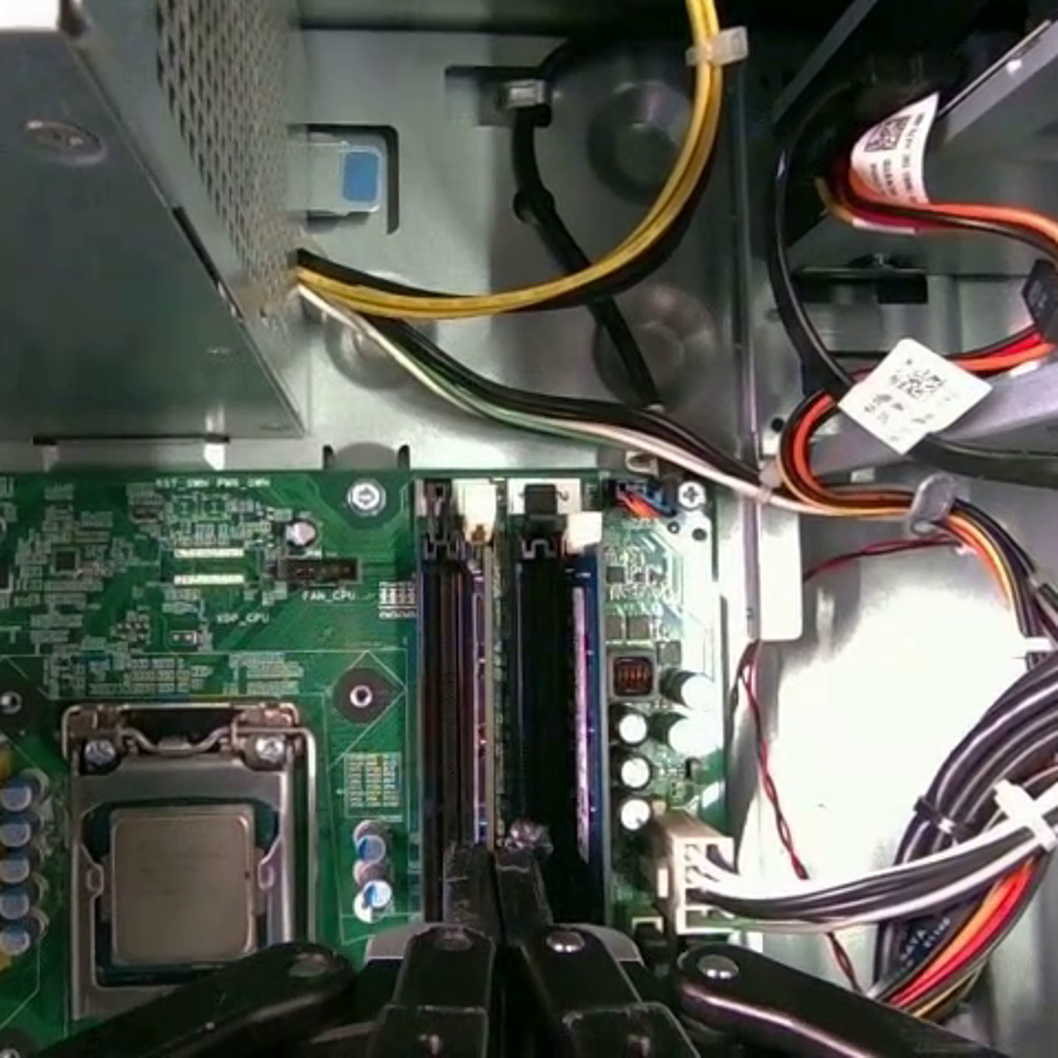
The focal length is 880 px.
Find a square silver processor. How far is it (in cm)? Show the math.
Location: (181, 860)
Endpoints: (179, 808), (185, 965)
Span in the image = sqrt((185 - 179)**2 + (965 - 808)**2) = 157 px
True span ~ 3.2 cm
Depth = focal length * true span / span in the image = 880 * 3.2 / 157 = 17.9 cm
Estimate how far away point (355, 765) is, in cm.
19.1
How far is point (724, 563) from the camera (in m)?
0.206
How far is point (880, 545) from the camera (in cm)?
21.2
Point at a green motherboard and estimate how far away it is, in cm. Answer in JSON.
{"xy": [78, 743], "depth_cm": 18.5}
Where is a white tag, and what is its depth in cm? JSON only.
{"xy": [915, 395], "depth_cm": 12.4}
